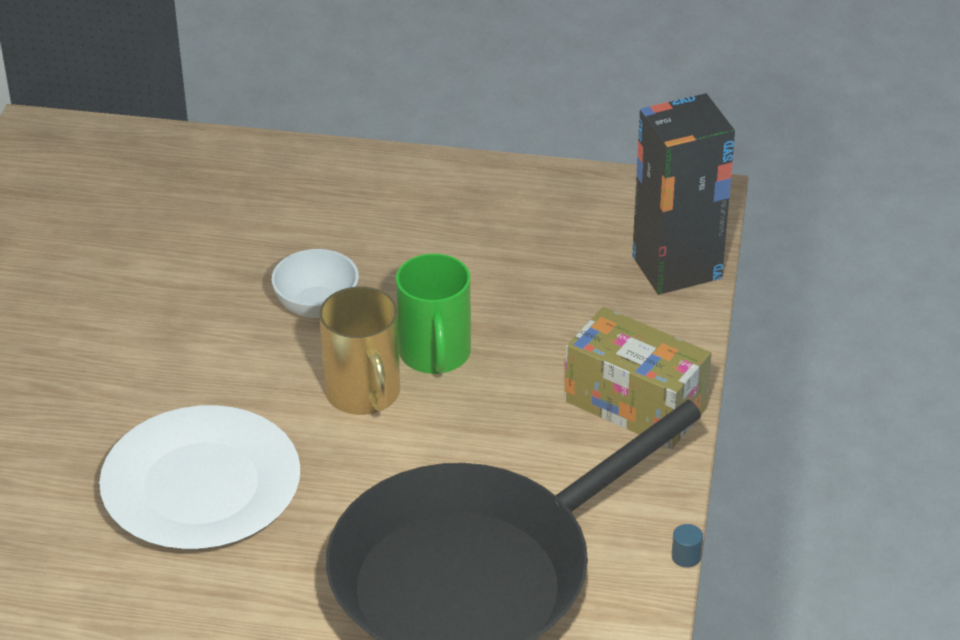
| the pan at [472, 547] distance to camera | 2.14 m |
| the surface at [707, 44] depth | 4.40 m |
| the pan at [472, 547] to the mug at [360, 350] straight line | 0.23 m |
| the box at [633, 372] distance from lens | 2.21 m |
